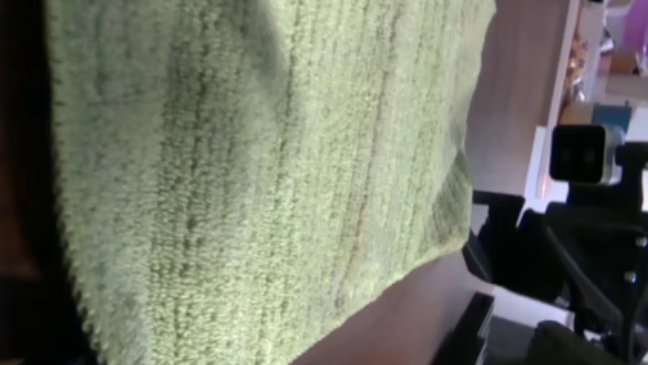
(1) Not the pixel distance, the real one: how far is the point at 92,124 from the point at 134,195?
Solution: 1.7 centimetres
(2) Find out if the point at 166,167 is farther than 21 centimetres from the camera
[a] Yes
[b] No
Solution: b
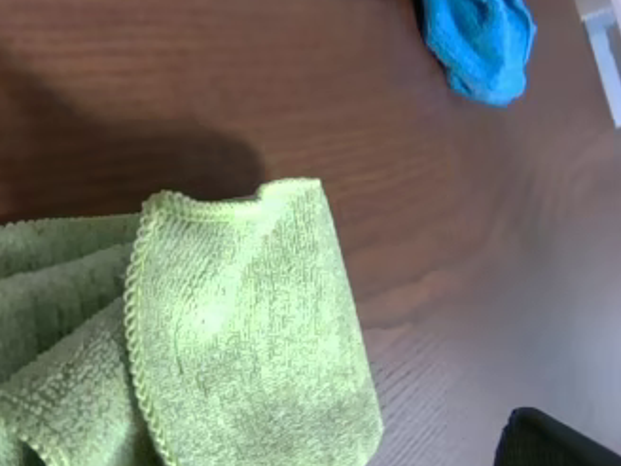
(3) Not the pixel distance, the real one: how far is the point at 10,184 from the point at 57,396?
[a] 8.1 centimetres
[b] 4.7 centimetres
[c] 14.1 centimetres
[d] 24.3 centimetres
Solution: a
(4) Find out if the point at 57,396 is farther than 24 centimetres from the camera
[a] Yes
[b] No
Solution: b
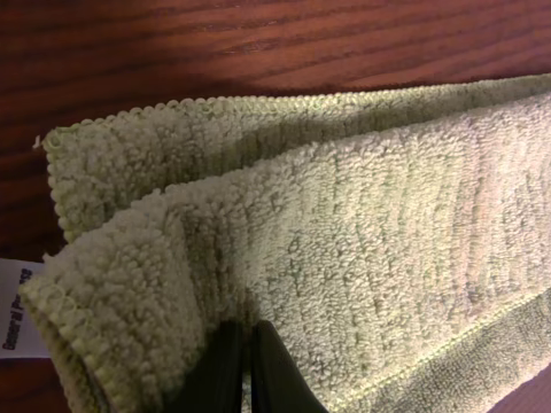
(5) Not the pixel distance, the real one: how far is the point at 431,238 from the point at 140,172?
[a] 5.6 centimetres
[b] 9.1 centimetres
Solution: b
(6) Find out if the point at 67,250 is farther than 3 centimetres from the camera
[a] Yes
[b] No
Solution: a
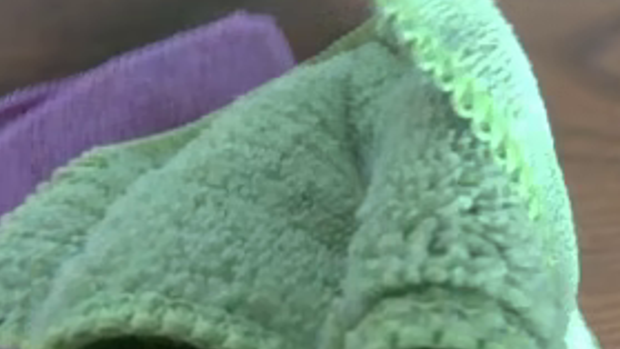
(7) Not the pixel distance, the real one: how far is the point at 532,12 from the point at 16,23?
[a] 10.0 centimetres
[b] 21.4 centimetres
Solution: b
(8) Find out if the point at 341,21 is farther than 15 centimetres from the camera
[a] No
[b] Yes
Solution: b
